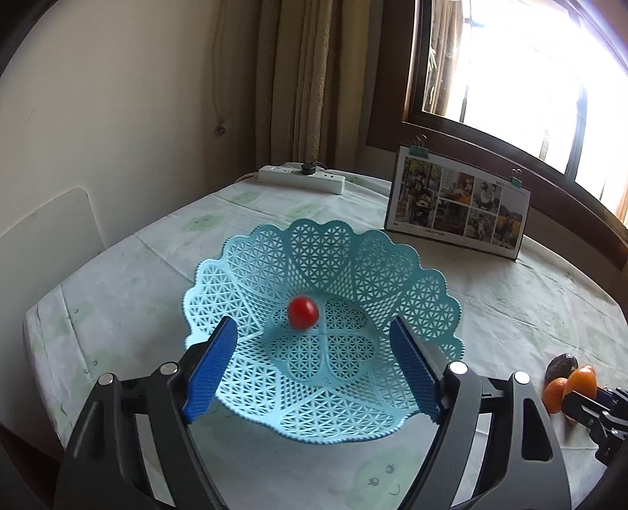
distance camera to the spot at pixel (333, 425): 11.8cm.
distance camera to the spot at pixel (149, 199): 56.2cm.
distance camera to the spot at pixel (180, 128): 55.3cm.
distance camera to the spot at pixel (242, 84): 64.7cm.
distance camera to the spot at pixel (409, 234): 37.4cm.
